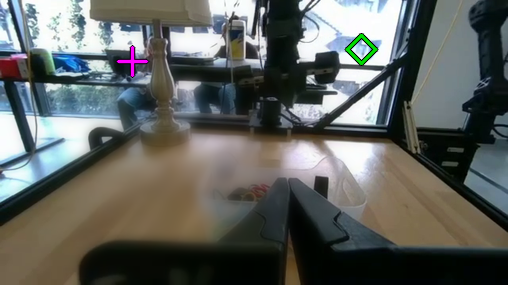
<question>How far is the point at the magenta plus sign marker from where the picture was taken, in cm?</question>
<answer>167 centimeters</answer>
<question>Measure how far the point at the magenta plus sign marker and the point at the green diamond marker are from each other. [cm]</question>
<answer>197 centimeters</answer>
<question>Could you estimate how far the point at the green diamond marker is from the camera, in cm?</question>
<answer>240 centimeters</answer>
